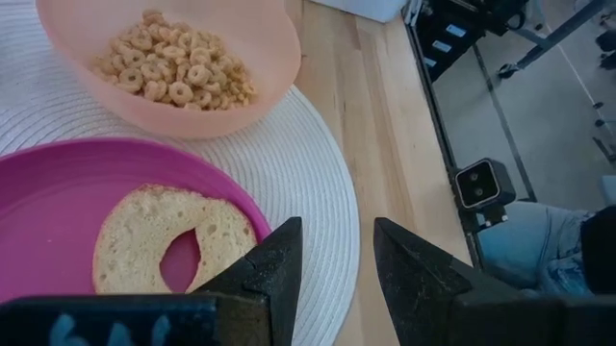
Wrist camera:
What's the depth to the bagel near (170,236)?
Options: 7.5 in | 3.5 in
7.5 in
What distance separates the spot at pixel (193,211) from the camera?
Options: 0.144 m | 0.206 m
0.206 m
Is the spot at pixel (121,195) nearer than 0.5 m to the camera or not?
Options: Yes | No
Yes
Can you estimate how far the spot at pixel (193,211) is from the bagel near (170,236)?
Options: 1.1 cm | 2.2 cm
2.2 cm
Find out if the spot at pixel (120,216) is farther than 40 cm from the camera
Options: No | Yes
No
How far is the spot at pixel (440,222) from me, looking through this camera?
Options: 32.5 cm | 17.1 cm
32.5 cm
